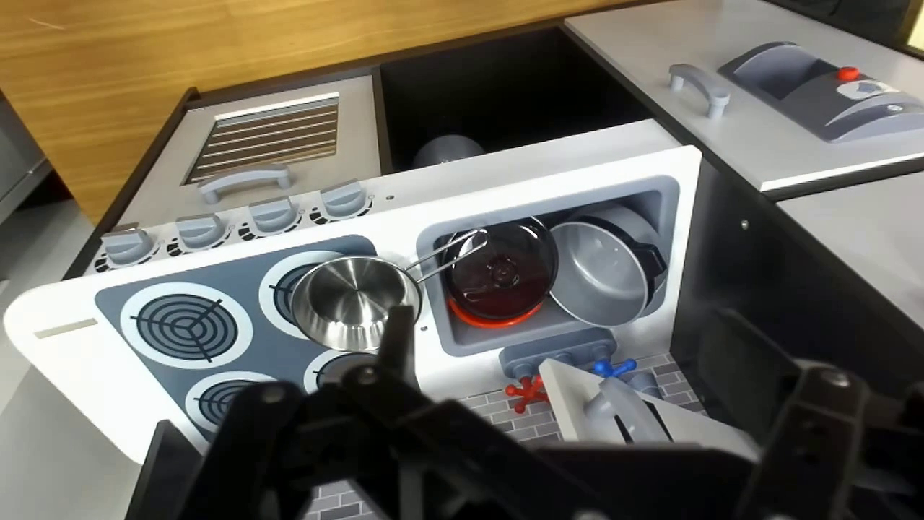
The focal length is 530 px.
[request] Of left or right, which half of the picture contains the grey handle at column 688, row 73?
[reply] Right.
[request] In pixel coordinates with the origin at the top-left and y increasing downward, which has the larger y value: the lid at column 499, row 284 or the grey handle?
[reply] The lid.
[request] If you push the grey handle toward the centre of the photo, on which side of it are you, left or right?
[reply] Right.
